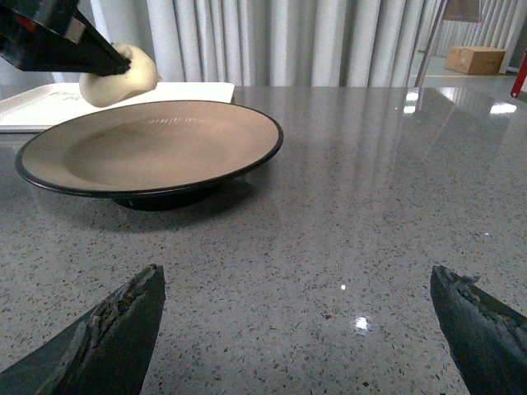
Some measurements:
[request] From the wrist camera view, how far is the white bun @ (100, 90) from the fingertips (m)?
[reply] The distance from the fingertips to the white bun @ (100, 90) is 0.296 meters.
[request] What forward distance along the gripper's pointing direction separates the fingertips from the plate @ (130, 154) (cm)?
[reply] The forward distance from the fingertips along the gripper's axis to the plate @ (130, 154) is 24.0 centimeters.
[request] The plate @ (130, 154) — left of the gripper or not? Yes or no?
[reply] Yes.
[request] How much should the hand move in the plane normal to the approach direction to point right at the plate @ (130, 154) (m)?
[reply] The in-plane displacement from the gripper axis to the plate @ (130, 154) amounts to 0.146 meters left and 0.057 meters down.
